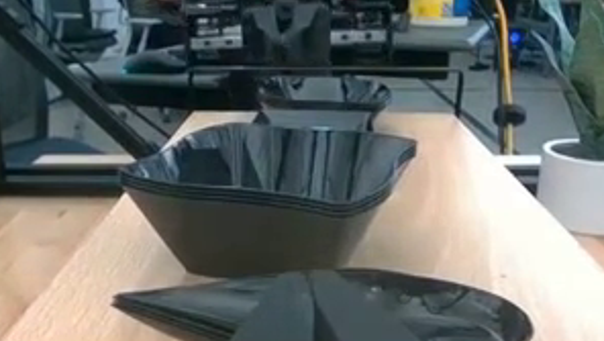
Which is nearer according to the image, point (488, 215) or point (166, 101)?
point (488, 215)

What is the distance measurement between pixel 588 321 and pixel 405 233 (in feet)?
0.264

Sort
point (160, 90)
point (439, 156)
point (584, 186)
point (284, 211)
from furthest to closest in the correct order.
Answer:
1. point (160, 90)
2. point (584, 186)
3. point (439, 156)
4. point (284, 211)

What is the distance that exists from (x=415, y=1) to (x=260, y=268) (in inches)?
43.31

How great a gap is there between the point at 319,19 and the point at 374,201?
0.380 meters

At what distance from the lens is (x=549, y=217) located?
0.294 meters

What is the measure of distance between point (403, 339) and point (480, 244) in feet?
0.628

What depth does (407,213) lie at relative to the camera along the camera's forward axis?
29.3 cm

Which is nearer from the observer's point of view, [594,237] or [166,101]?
[594,237]

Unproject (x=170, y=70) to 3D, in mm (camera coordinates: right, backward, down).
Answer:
(-250, -1231, -187)

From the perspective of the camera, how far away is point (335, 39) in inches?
23.35

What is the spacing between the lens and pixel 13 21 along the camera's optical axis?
0.704m

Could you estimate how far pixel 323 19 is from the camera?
56.4 centimetres

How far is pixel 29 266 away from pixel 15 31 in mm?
283

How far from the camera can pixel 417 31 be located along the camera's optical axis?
3.777 feet

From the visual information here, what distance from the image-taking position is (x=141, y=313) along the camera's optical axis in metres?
0.155

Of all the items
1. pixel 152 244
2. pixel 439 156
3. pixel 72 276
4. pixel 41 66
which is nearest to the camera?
pixel 72 276

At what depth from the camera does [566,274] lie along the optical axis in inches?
9.39

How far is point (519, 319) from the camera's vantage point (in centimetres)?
16.5

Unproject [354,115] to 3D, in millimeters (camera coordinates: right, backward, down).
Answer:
(29, -385, -31)

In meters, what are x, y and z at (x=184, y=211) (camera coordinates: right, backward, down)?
(-0.038, -0.212, 0.013)

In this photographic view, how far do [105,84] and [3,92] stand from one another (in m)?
0.476

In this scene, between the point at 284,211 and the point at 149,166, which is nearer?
the point at 284,211
